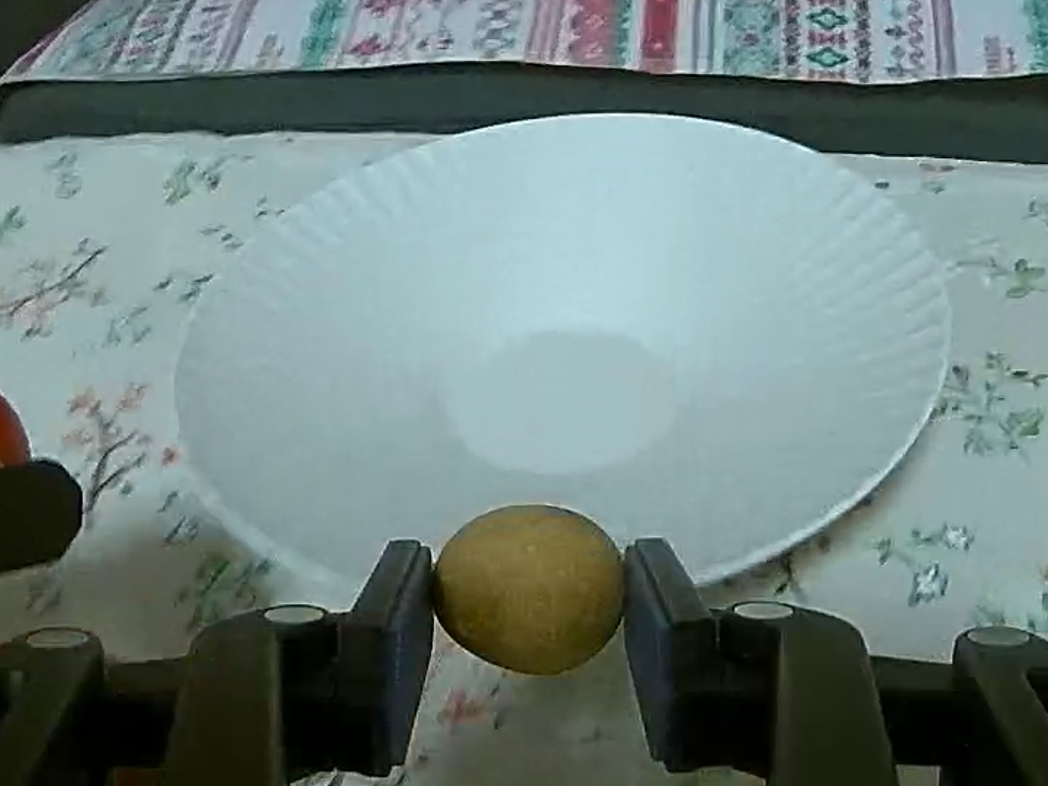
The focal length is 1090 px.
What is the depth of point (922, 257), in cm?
28.5
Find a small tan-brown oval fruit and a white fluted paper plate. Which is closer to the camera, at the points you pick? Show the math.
Small tan-brown oval fruit: pixel (530, 584), depth: about 13.2 cm
White fluted paper plate: pixel (675, 329), depth: about 32.8 cm
Depths: 13.2 < 32.8
Closer: small tan-brown oval fruit
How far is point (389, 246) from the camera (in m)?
0.35
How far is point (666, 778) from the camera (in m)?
0.22
